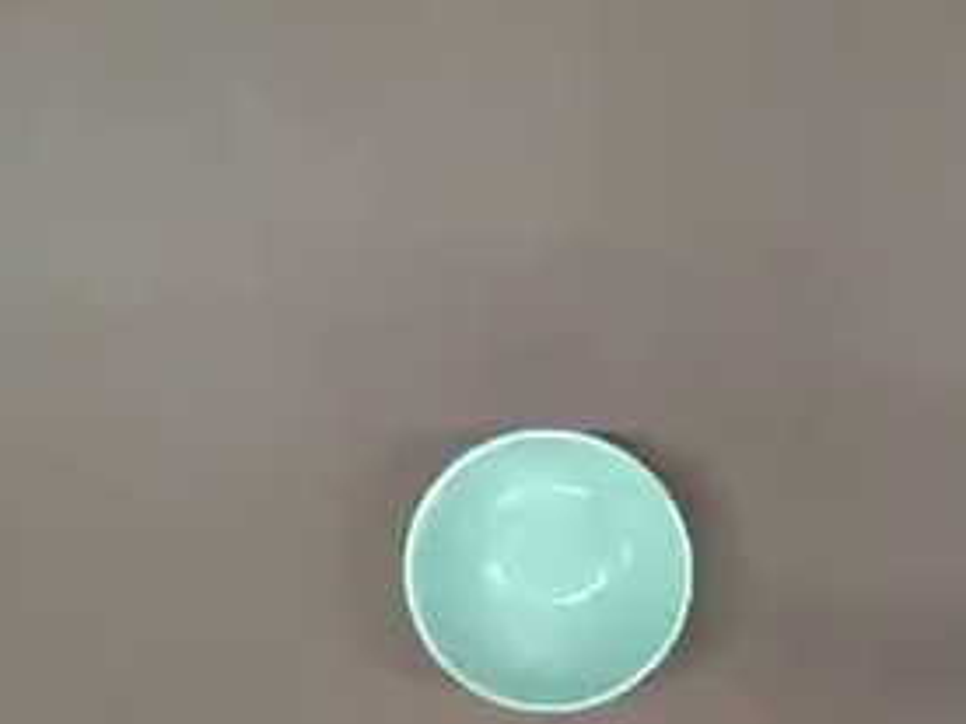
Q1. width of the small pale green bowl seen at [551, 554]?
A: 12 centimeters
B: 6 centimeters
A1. A

